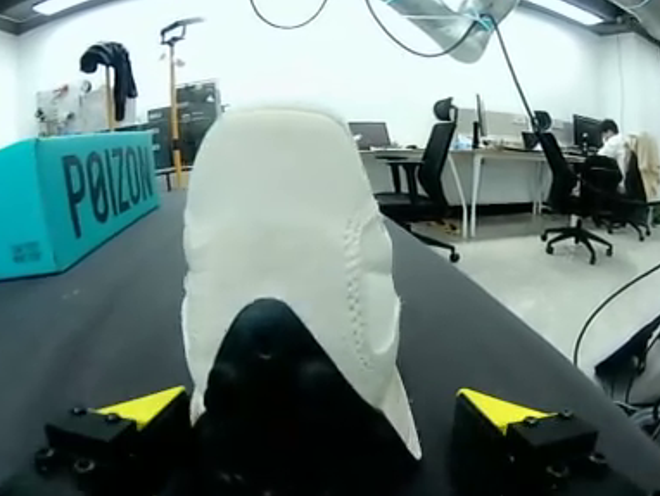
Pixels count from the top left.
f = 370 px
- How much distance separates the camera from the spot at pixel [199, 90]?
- Maybe 2.59 metres.
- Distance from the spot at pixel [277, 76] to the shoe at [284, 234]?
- Around 3.28 metres, point to point.
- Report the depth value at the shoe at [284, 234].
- It's about 0.09 metres away.
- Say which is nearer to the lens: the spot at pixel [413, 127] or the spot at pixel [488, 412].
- The spot at pixel [488, 412] is nearer.
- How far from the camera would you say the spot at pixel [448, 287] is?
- I'd say 0.27 metres.
